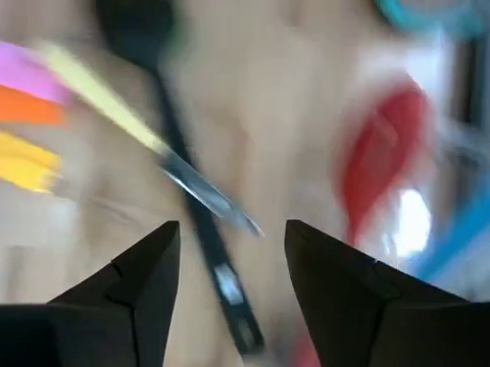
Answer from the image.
> If the camera pans left, will the black ladle drift toward the middle of the frame?
a: no b: yes
b: yes
> Which of the image's two halves, left or right, should you print if you want the black ladle out of the print?
a: left b: right
b: right
